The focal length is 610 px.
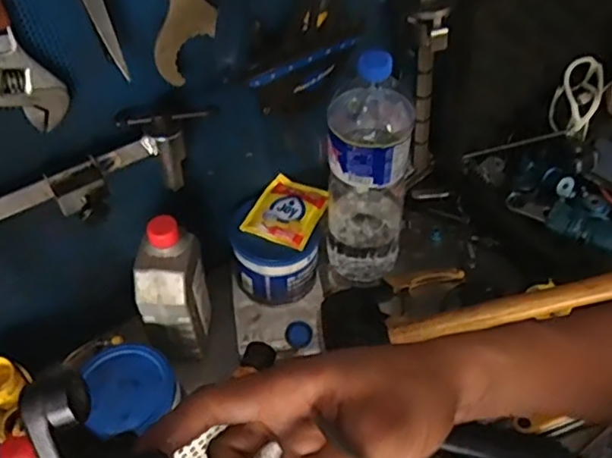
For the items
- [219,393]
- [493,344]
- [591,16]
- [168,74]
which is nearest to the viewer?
[219,393]

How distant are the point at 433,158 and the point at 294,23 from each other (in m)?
0.340

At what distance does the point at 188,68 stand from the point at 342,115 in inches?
6.64

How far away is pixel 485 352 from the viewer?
0.323m

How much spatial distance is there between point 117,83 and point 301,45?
176 millimetres

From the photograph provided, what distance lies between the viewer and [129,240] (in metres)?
0.655

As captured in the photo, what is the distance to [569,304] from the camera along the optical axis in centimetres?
63.5

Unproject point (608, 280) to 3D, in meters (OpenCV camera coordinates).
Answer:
(0.316, 0.053, 0.634)

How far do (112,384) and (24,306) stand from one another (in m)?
0.130

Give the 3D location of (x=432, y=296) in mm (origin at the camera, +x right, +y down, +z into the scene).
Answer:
(154, 82, 741)

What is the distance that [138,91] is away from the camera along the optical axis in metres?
0.539

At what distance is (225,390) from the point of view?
29.2 cm

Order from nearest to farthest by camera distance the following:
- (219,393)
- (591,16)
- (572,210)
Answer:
1. (219,393)
2. (572,210)
3. (591,16)

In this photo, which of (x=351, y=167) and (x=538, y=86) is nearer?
(x=351, y=167)

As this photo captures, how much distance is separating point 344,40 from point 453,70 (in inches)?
6.80

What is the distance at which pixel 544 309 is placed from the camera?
639mm

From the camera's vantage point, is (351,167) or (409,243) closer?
(351,167)

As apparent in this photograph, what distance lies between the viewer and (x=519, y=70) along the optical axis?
0.780 m

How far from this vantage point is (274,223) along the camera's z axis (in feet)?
2.287

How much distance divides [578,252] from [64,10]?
1.917 feet

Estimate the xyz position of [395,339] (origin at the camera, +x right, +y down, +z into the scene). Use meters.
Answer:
(0.095, 0.117, 0.644)

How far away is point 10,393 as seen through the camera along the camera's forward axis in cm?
59.6

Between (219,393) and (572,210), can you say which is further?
(572,210)
